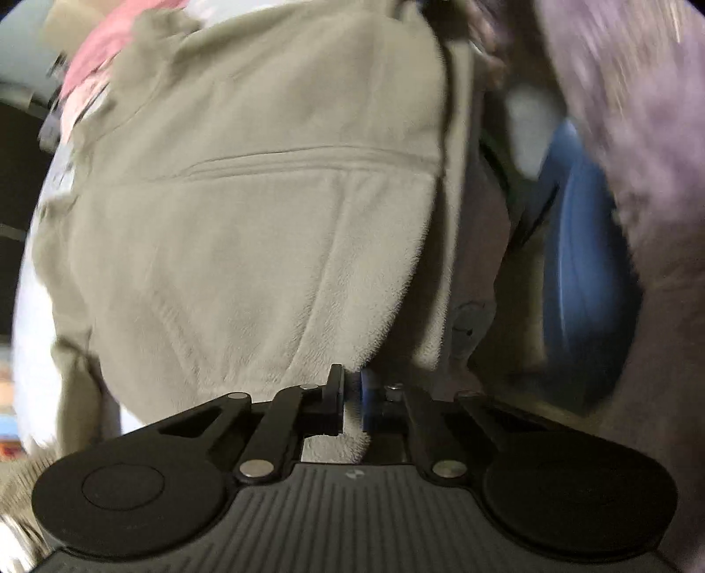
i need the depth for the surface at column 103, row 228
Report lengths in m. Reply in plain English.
The depth of the surface at column 103, row 228 is 0.32 m.
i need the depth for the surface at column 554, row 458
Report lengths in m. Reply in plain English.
The depth of the surface at column 554, row 458 is 0.06 m.
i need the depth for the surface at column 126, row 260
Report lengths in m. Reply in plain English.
The depth of the surface at column 126, row 260 is 0.28 m.
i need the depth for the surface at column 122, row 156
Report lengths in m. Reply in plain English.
The depth of the surface at column 122, row 156 is 0.34 m.
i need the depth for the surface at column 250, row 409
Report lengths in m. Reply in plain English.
The depth of the surface at column 250, row 409 is 0.09 m.
